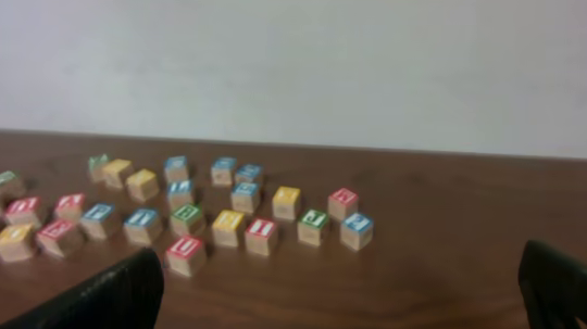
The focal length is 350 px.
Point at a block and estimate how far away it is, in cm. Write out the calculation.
Location: (186, 254)
Edge pixels: (172, 270), (201, 241)
Size in the image = √((201 − 172)² + (270 − 241)²) = 41 px
Actual size ≈ 4.7 cm
Distance = focal length × actual size ÷ size in the image = 350 × 4.7 ÷ 41 = 40.1 cm
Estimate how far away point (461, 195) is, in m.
0.53
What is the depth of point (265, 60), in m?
0.58
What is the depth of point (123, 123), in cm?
66.5
